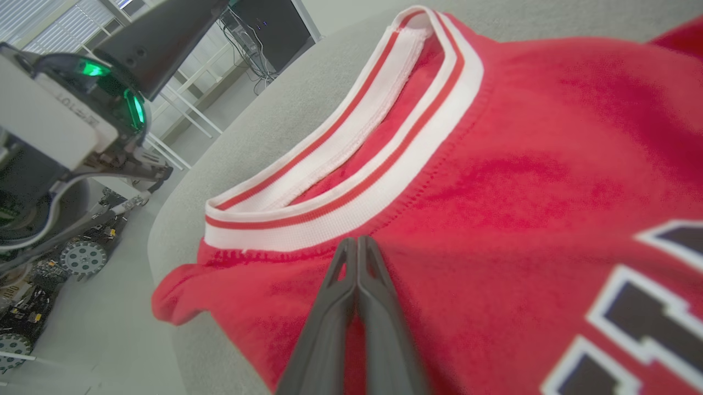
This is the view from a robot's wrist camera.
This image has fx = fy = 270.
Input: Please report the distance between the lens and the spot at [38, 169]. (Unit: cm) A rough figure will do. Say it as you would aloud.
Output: Eleven centimetres
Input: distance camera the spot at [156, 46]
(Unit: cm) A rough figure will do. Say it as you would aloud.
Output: Eleven centimetres
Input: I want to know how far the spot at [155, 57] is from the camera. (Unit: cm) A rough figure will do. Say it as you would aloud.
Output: Eleven centimetres
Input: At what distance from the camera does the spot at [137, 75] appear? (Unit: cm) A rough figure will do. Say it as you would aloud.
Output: Eleven centimetres
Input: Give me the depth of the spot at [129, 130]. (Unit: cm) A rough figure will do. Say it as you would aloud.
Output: Eleven centimetres
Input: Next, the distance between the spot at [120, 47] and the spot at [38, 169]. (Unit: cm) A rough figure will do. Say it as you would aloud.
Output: Six centimetres
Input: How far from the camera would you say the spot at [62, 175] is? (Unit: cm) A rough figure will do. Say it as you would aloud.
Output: Eleven centimetres
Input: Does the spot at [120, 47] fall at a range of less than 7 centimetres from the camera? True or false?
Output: False
